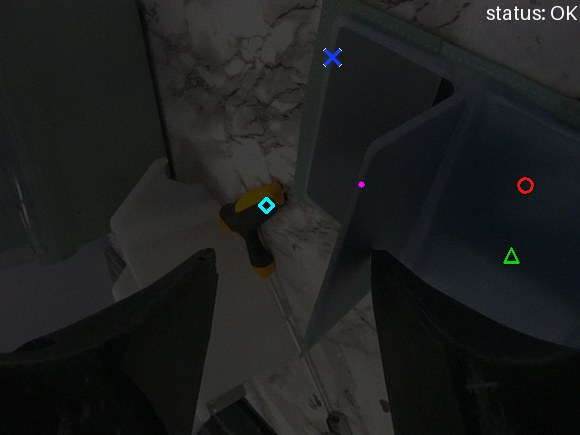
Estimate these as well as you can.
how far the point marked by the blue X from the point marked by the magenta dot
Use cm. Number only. 8.4
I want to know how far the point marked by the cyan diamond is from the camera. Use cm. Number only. 26.0
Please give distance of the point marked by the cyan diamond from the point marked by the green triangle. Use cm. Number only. 15.0
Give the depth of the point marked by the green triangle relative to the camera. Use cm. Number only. 13.9
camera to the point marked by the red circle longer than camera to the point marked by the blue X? no
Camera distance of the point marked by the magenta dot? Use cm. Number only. 11.2
